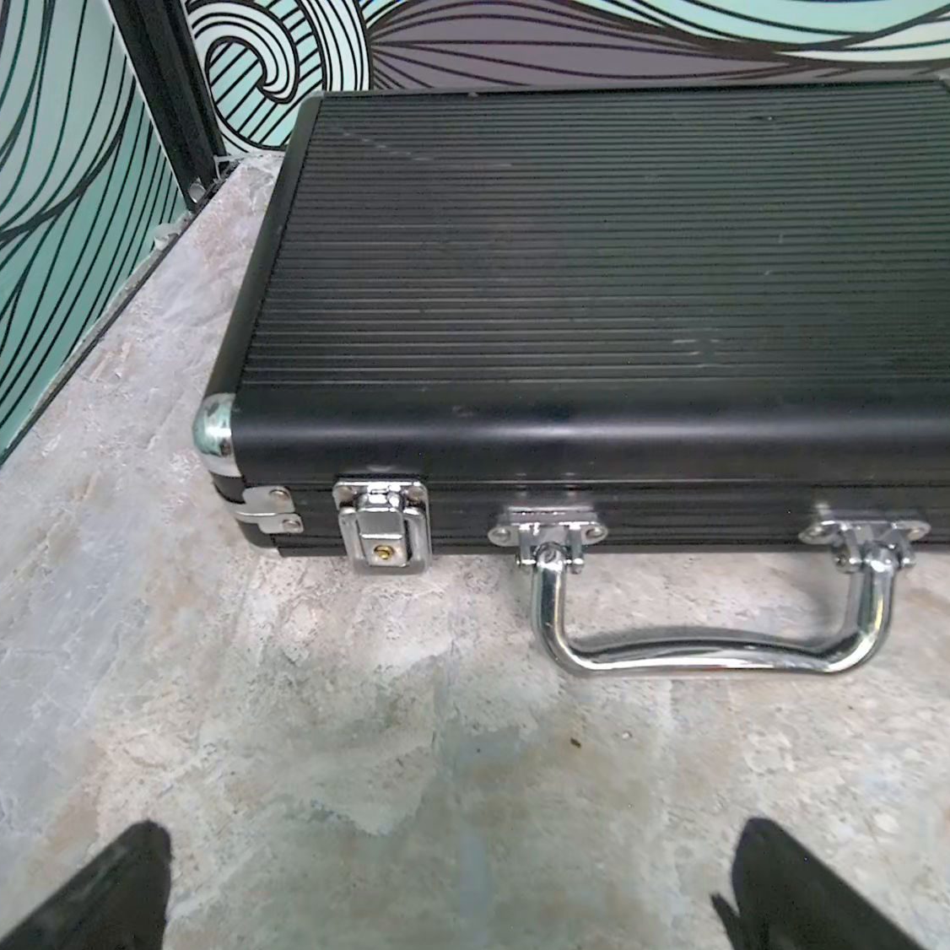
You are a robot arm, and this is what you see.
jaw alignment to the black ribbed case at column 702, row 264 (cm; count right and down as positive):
(+8.3, -7.3)
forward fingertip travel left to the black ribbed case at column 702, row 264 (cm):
13.8
